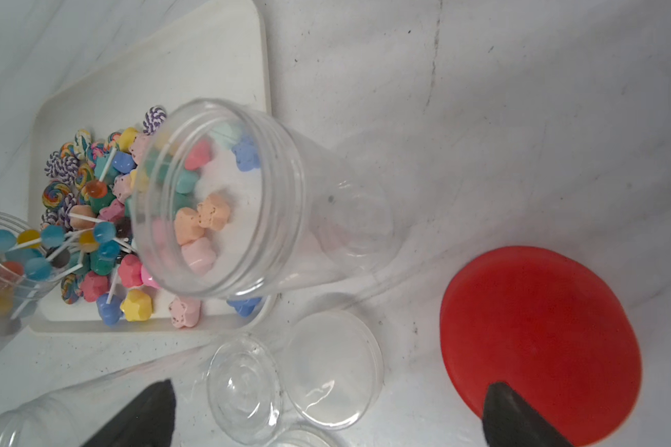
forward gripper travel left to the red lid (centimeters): 3.6
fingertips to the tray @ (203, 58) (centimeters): 25.1
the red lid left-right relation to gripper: right
